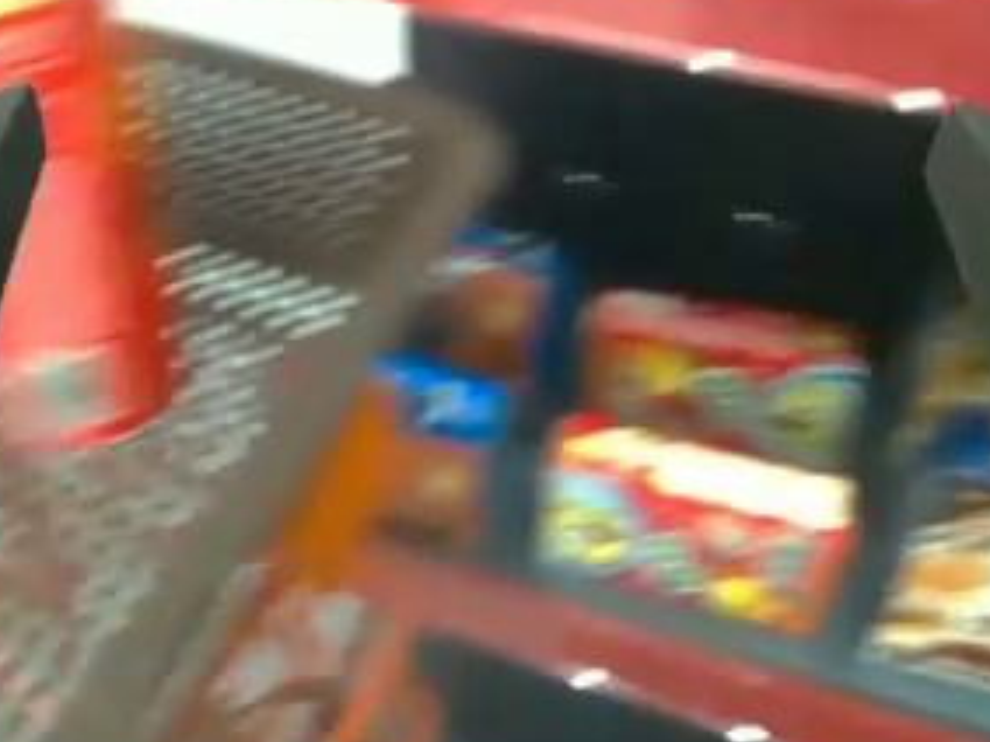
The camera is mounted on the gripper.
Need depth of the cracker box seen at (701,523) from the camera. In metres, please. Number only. 0.554
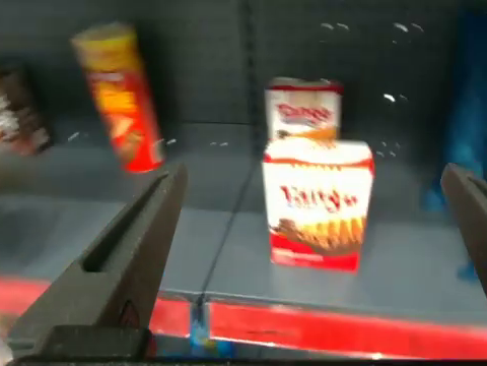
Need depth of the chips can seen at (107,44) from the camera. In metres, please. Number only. 0.435
